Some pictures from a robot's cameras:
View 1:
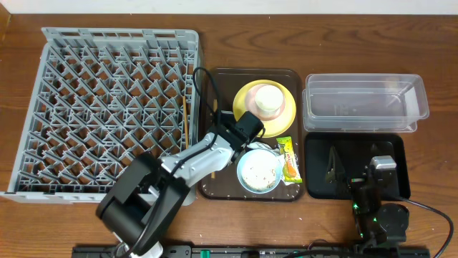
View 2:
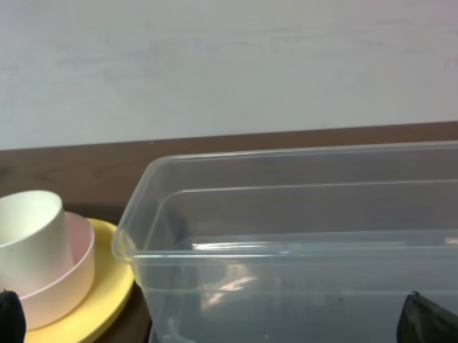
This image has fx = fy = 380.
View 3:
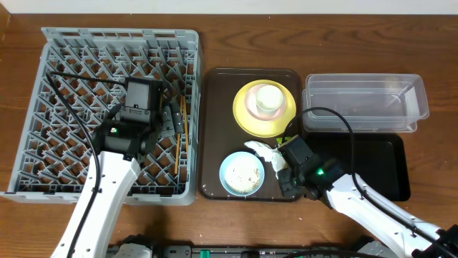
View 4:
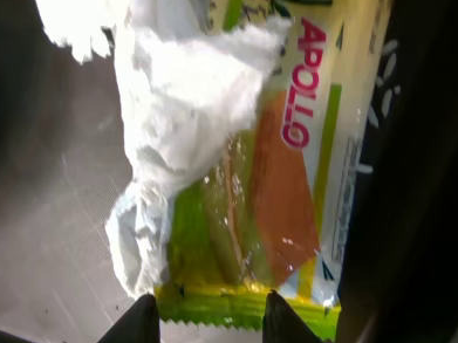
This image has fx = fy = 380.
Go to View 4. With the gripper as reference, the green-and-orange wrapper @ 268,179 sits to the right.
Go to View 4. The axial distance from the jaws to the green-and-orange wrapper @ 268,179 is 0.019 m.
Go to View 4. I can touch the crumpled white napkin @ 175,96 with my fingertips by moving 0.007 m left, 0.054 m up and 0.014 m forward.
